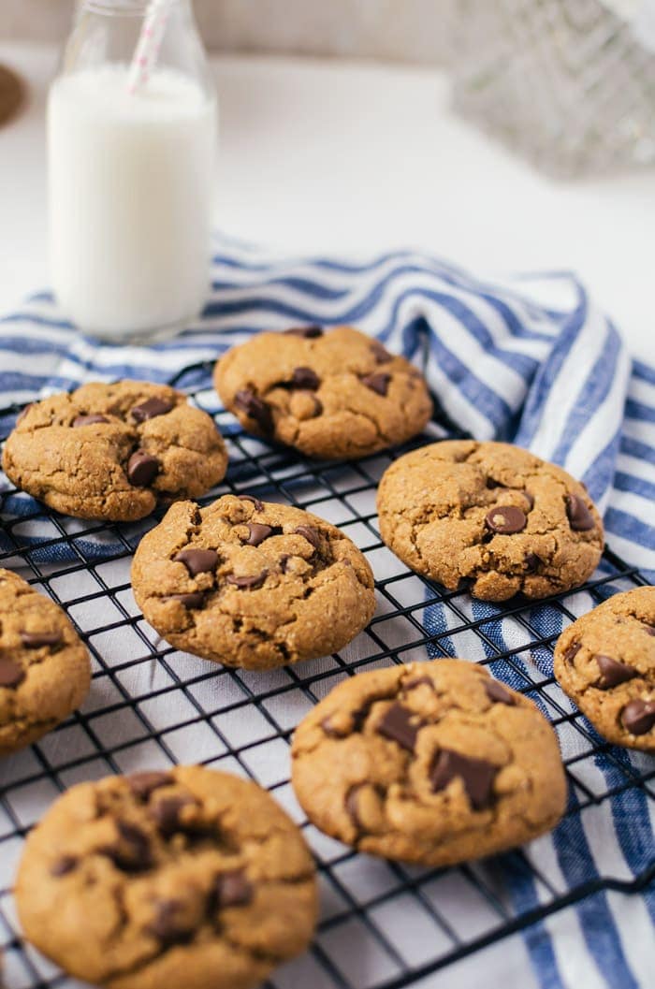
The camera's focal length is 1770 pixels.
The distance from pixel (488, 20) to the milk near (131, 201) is 0.280 m.
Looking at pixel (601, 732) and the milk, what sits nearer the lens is pixel (601, 732).
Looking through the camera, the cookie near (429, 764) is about 0.485 m away.
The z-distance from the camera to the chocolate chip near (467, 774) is 0.481 m.
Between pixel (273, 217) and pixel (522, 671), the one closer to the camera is pixel (522, 671).
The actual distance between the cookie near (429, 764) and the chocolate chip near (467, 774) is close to 0.011 m.
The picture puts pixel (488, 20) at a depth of 0.882 m.
